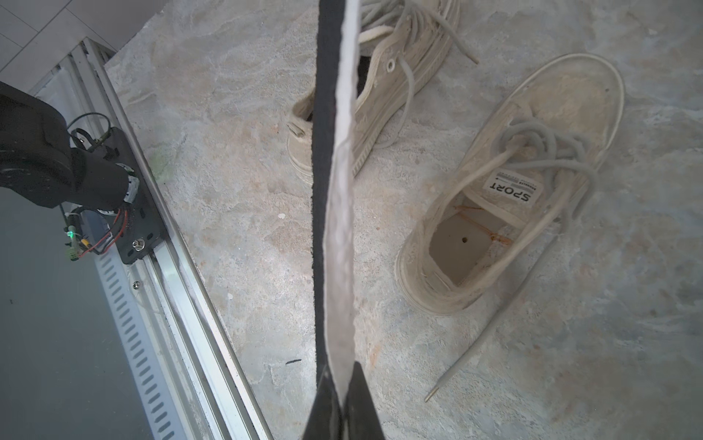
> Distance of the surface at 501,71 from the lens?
approximately 0.272 metres
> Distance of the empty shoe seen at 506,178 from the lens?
approximately 0.199 metres
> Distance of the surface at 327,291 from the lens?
approximately 0.070 metres
